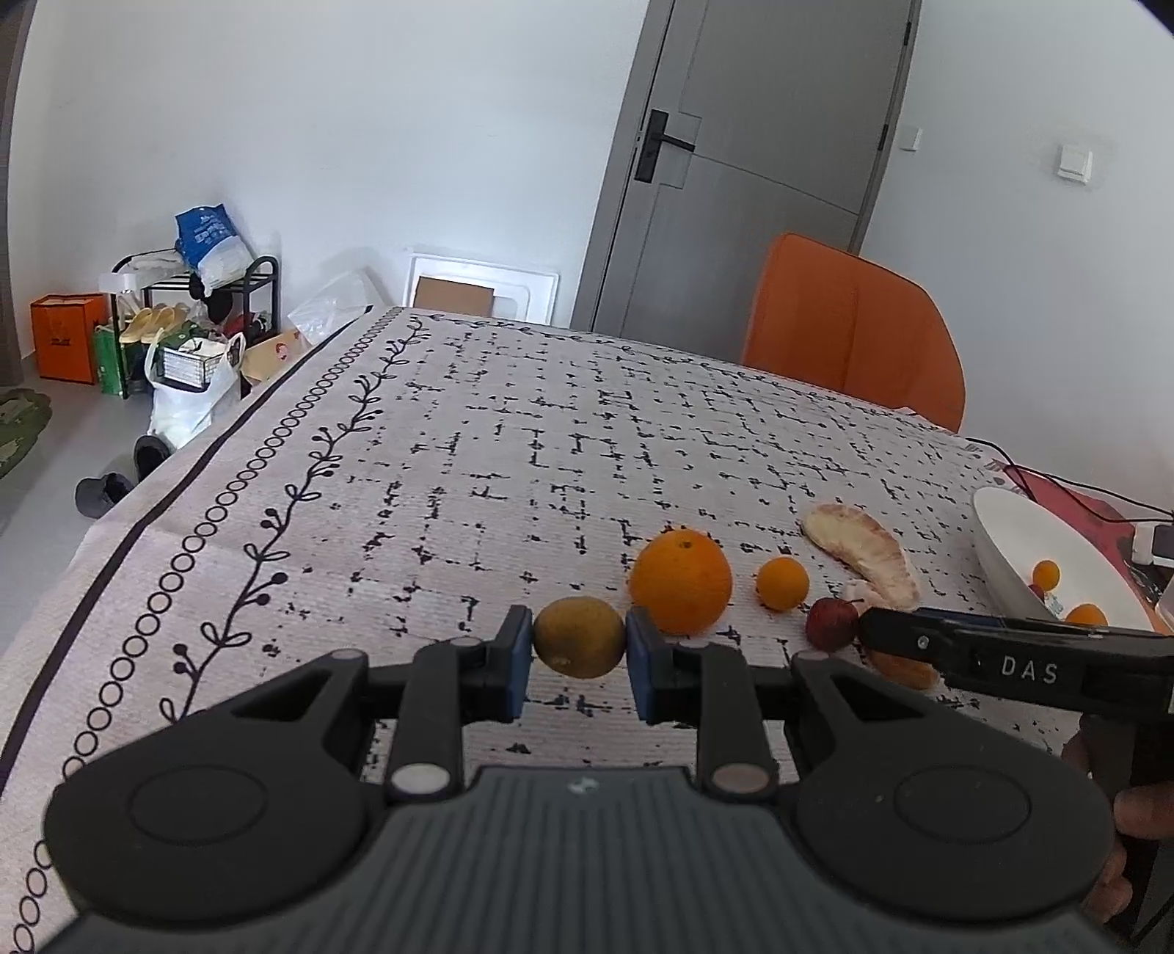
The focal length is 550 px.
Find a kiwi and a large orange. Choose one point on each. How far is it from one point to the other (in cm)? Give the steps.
Kiwi: at (578, 637), depth ≈ 13.0 cm
Large orange: at (681, 584), depth ≈ 20.3 cm
Difference in the image plane ≈ 3.8 cm
Depth difference = 20.3 - 13.0 = 7.3 cm
Straight-line distance = sqrt(difference in the image plane^2 + depth difference^2) = sqrt(3.8^2 + 7.3^2) = 8.2 cm
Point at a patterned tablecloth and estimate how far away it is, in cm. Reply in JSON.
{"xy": [514, 456], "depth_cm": 29.6}
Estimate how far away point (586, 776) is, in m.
0.060
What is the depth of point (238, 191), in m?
1.347
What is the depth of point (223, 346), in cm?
126.0
